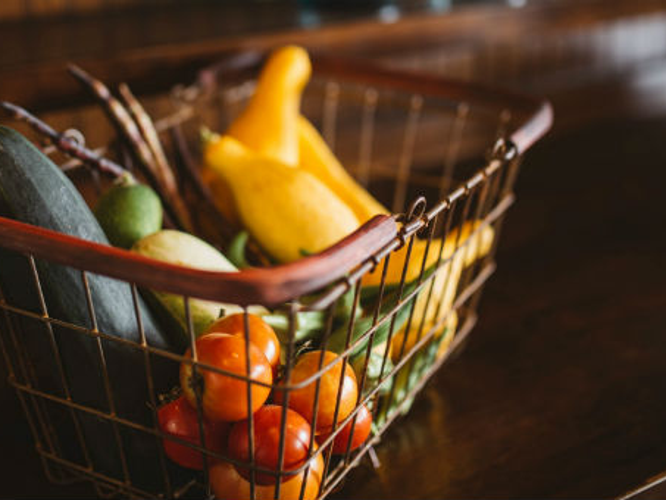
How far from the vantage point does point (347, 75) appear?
0.79 m

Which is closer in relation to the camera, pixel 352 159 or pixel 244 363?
pixel 244 363

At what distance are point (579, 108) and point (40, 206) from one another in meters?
1.34

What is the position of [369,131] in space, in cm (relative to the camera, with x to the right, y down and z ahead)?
(6, -20, 132)

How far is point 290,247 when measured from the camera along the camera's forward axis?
0.64 meters

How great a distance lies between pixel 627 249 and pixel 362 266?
67 centimetres

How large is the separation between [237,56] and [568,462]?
53cm

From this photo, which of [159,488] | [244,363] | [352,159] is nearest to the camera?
[244,363]

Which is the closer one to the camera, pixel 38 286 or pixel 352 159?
pixel 38 286

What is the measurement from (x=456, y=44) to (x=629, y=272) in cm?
40

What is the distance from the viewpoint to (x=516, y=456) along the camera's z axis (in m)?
0.59

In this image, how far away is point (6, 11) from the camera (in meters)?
0.96

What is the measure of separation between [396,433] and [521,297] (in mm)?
285

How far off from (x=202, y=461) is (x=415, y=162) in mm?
912

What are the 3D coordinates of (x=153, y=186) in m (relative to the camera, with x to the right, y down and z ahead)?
(-0.15, -0.05, 0.65)

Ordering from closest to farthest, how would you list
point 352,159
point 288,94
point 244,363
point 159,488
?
1. point 244,363
2. point 159,488
3. point 288,94
4. point 352,159

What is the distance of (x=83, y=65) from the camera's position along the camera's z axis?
77 centimetres

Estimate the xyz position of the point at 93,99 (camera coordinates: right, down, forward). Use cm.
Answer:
(-20, -13, 66)

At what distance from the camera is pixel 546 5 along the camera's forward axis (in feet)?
3.86

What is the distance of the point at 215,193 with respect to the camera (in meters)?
0.72

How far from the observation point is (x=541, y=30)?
118cm

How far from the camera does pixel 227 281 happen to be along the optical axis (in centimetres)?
34

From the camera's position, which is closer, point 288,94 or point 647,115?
point 288,94
